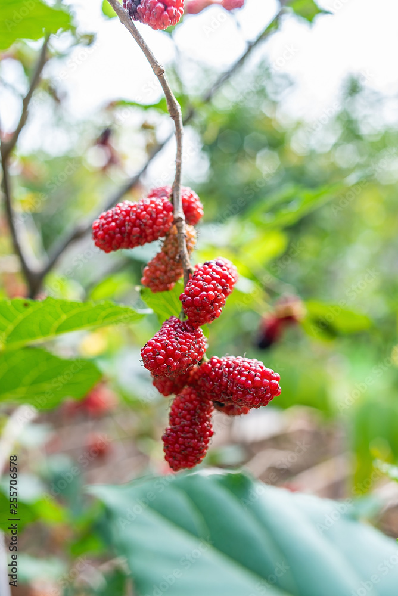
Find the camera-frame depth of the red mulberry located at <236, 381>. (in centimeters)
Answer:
16.6
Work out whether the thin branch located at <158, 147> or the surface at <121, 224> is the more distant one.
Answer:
thin branch located at <158, 147>
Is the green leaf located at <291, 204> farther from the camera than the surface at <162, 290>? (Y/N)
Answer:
Y
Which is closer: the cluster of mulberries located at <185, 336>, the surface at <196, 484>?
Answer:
cluster of mulberries located at <185, 336>
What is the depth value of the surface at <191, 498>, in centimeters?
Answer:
22.0
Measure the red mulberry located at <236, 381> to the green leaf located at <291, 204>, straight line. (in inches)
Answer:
7.2
